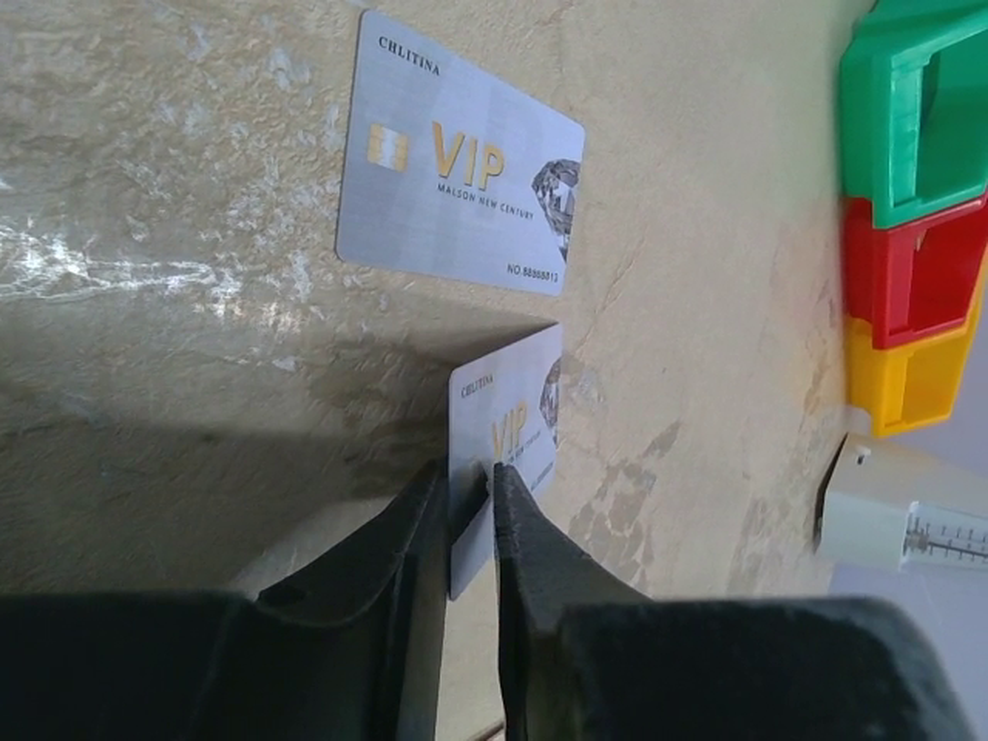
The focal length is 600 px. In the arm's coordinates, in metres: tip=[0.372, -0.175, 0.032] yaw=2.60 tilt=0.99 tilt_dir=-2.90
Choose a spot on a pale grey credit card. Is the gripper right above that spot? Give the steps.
Pale grey credit card: pixel (460, 173)
Where the gripper would land: (460, 471)
Gap right in the picture ≈ 0.015 m
Gap up in the picture ≈ 0.073 m
Picture right, in the arm's axes = (cos(yaw), sin(yaw)) = (cos(2.60), sin(2.60)) = (-0.857, 0.516)
Picture up, in the arm's axes = (-sin(yaw), cos(yaw)) = (-0.516, -0.857)
Move = gap right × picture right + gap up × picture up = 0.015 × (-0.857, 0.516) + 0.073 × (-0.516, -0.857) = (-0.051, -0.055) m
New position = tip + move = (0.372, -0.175) + (-0.051, -0.055) = (0.321, -0.230) m
Distance to move = √((-0.051)² + (-0.055)²) = 0.075 m
Lined up (within 0.02 m)? 0.075 ≥ 0.02, so no
